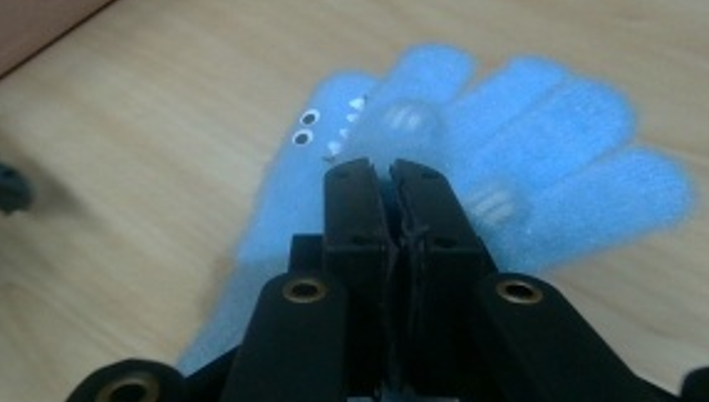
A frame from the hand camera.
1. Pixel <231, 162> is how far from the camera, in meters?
0.234 meters
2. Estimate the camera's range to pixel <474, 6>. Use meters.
0.288 meters
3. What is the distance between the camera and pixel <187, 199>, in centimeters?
22.4 centimeters
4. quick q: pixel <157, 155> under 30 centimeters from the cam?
Yes
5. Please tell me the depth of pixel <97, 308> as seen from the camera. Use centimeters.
19.8 centimeters
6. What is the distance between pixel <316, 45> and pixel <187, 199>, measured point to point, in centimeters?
10.6 centimeters
